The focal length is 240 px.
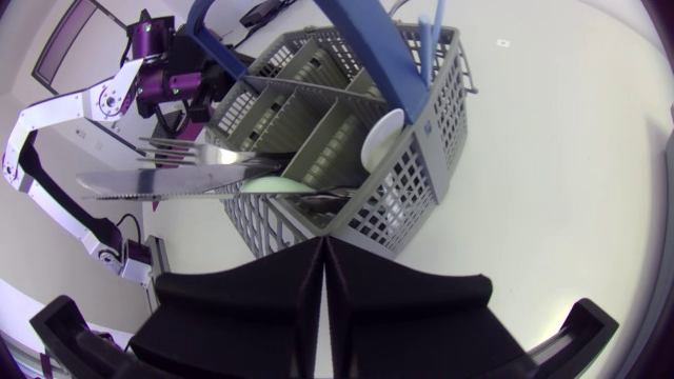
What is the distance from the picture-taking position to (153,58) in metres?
0.222

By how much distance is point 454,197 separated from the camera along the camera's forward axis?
0.189 meters

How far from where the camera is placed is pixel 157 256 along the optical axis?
1.275 ft

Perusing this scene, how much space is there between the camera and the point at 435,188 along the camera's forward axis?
0.162 meters

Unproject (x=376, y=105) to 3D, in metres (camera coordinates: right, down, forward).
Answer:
(0.030, -0.044, 0.139)

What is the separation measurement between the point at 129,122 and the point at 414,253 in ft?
9.379

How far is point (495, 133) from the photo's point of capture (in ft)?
0.618

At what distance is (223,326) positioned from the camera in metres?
0.037

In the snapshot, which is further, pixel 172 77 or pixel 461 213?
pixel 172 77

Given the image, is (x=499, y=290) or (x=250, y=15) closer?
(x=499, y=290)

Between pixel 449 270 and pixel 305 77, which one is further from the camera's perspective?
pixel 305 77

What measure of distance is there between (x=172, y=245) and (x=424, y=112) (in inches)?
20.59

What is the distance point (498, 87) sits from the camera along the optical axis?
0.202 m

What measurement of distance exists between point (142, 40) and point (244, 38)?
2.372 ft

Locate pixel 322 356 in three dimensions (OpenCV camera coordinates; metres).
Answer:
(-0.004, 0.169, 0.180)

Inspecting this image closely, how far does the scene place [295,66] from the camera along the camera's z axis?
0.680 ft

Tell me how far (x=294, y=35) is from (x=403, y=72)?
0.574 feet
